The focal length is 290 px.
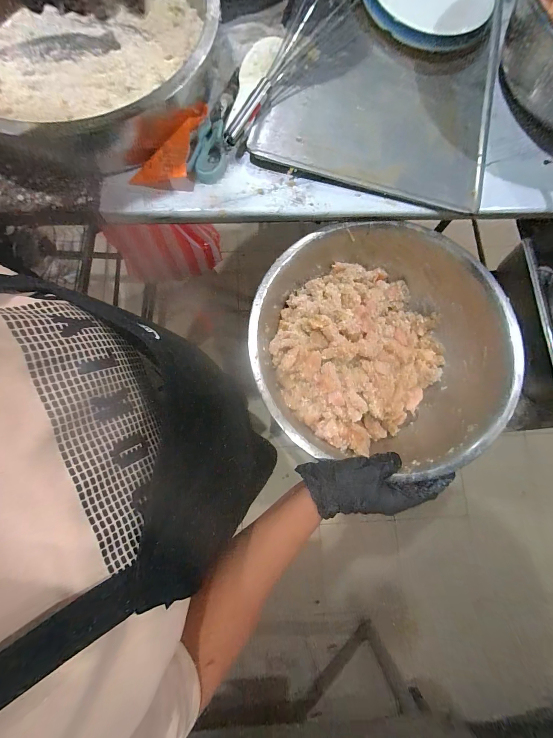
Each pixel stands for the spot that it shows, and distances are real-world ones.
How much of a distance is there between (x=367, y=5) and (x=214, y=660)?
0.851m

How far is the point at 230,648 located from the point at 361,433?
27.0 centimetres

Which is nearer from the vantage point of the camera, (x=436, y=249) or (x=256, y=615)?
(x=256, y=615)

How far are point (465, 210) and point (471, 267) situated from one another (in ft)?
0.251

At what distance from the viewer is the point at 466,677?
1.007 metres

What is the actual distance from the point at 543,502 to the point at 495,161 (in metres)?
1.476

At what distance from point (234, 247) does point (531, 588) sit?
1.837 metres

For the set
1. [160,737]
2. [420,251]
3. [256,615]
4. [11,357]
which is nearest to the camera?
[11,357]

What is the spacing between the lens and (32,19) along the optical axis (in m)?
0.443

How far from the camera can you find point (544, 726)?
0.898 meters

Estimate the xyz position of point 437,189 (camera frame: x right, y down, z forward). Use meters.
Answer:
(0.228, -0.254, 0.414)

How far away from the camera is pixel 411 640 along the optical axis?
106.3cm

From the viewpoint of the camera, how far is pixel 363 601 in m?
1.060

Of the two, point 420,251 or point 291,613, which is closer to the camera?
point 420,251

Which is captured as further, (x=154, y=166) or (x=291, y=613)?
(x=291, y=613)

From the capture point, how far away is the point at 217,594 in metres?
0.270

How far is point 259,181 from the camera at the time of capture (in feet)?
1.332

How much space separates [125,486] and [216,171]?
1.344 feet

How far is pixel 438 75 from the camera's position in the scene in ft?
1.503

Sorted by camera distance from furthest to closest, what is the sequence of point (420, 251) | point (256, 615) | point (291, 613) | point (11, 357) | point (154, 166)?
point (291, 613), point (420, 251), point (154, 166), point (256, 615), point (11, 357)

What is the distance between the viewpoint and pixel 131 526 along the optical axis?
6.69 inches

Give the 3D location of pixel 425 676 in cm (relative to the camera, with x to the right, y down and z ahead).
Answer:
(52.4, 107.9, 102.7)

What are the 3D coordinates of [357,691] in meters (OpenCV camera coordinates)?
(0.265, 1.047, 0.951)
